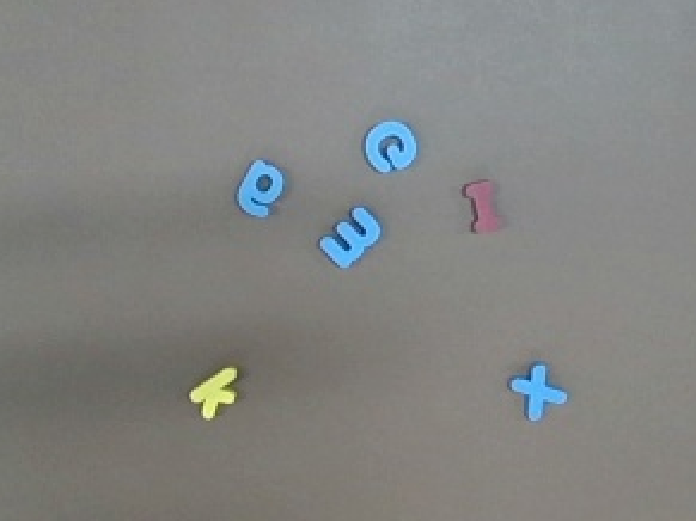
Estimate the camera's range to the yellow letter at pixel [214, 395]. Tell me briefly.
It's 59.7 centimeters away.
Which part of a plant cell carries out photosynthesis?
The chloroplast
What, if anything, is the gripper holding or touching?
No gripper can be seen in the photo, and nothing appears to be held.
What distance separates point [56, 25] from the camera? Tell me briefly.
56.8 centimeters from the camera.
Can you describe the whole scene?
Six small letter-shaped pieces are scattered across a plain grey-brown surface. Four are blue, one is yellow and one is dark red, and they are turned at various angles.
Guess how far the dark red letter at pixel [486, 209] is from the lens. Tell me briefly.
58.0 centimeters or so.
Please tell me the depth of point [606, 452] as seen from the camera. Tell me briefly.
Somewhere near 61.4 centimeters.
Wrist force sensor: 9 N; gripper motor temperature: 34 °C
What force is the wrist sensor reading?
The wrist force sensor reads 9 N.
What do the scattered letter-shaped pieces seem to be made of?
They seem to be made of plastic or foam.
